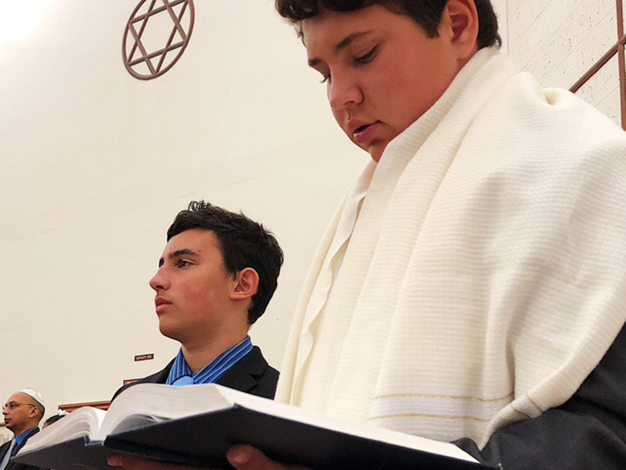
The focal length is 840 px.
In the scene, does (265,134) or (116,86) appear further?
(116,86)

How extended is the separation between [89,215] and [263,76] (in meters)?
2.32

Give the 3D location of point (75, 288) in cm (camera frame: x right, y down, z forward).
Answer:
(-227, 51, 796)

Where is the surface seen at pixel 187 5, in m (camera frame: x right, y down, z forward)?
(-1.17, -2.14, 7.80)

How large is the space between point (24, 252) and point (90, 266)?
111 cm

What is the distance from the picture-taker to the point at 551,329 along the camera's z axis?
88 centimetres

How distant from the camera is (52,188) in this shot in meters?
8.50

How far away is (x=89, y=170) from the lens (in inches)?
324

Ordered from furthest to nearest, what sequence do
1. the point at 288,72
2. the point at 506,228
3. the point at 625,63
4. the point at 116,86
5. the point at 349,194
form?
the point at 116,86 > the point at 288,72 > the point at 625,63 > the point at 349,194 > the point at 506,228

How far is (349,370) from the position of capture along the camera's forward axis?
1.01m

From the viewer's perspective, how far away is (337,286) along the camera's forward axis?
117 centimetres

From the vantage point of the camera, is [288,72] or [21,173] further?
[21,173]

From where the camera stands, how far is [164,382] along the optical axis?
9.10 feet

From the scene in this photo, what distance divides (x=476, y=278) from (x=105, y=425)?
17.3 inches

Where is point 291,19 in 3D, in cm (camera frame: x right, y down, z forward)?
(-3, -32, 124)

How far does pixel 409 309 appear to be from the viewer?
3.10 feet

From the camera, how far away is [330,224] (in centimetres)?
147

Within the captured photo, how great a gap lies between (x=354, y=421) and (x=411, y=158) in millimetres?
407

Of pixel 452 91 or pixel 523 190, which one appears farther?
pixel 452 91

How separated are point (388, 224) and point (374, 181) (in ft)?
0.53

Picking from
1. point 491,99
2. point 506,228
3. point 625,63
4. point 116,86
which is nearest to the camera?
point 506,228

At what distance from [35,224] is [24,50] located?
2.13m

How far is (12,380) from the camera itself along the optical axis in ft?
26.9
